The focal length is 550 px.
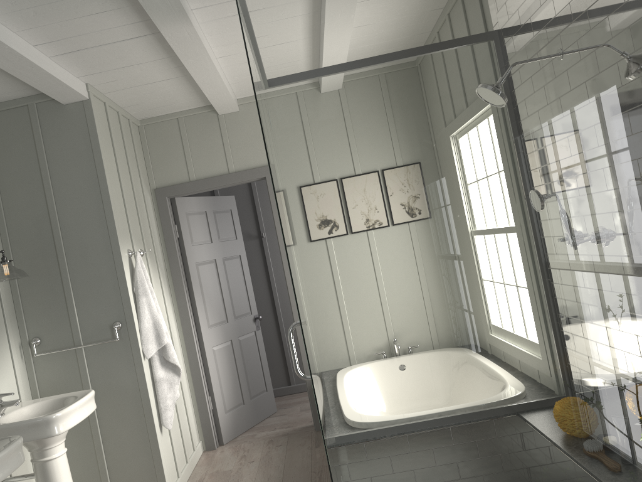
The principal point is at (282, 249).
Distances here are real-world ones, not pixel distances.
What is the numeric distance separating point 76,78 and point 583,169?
2.93 meters

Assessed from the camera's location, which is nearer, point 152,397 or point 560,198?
point 560,198

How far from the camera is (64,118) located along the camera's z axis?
3.58 meters

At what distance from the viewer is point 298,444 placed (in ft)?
14.0

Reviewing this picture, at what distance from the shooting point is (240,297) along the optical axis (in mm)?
5111

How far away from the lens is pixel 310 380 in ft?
6.63

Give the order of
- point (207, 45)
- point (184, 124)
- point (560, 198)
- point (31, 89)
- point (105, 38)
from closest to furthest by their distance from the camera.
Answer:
point (560, 198), point (105, 38), point (207, 45), point (31, 89), point (184, 124)

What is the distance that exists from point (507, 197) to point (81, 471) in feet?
10.5

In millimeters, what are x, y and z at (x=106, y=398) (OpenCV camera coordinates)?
(-1132, 957, 3574)

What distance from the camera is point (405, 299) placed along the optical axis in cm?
163

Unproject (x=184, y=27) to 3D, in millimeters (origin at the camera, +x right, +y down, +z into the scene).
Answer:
(-492, -1122, 2799)

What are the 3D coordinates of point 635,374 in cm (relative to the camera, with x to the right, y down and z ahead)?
(101, 36, 159)

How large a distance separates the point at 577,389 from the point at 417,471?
1.70ft

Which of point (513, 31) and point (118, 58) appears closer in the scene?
point (513, 31)

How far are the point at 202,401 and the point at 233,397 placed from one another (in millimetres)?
343

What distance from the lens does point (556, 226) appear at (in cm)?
160

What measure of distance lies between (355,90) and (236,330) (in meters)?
3.61

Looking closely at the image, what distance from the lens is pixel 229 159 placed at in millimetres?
4549

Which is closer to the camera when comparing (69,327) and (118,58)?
(118,58)

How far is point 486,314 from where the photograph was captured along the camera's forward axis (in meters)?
1.61

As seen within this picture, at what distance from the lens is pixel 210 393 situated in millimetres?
4622

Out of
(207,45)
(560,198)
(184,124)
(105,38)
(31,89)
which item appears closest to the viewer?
(560,198)

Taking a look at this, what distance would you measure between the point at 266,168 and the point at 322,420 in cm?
311
